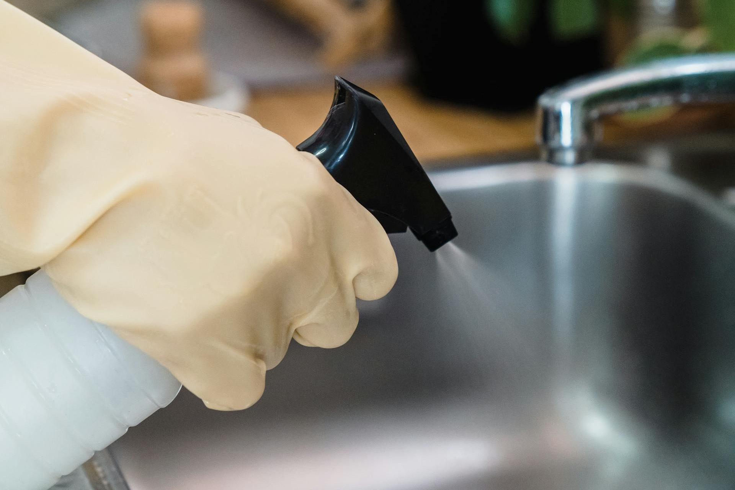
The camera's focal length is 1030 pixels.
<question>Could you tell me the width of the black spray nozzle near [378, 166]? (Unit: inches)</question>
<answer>1.1 inches</answer>
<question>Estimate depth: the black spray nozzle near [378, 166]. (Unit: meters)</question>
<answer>0.388 meters</answer>
